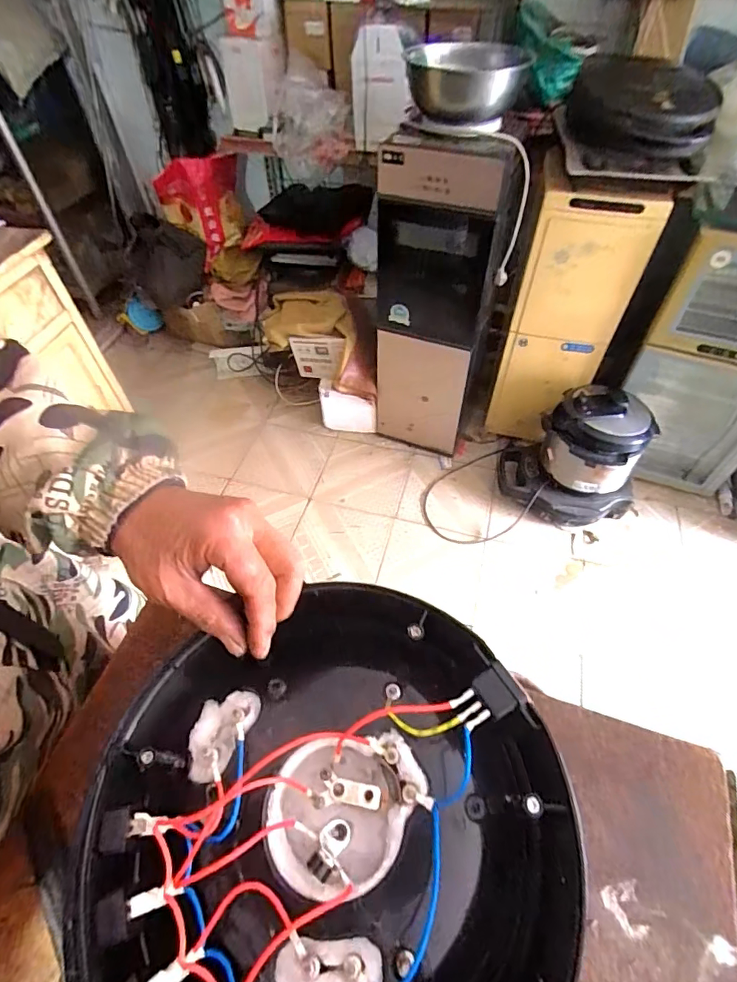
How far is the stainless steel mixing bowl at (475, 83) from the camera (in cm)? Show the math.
Opposite edges: (405, 65), (531, 65)
Physical size ≈ 24.0 cm
Size in the image = 531 - 405 = 126 px
Focal length ≈ 470 px
Depth = focal length * physical size / size in the image = 470 * 24.0 / 126 = 89.5 cm
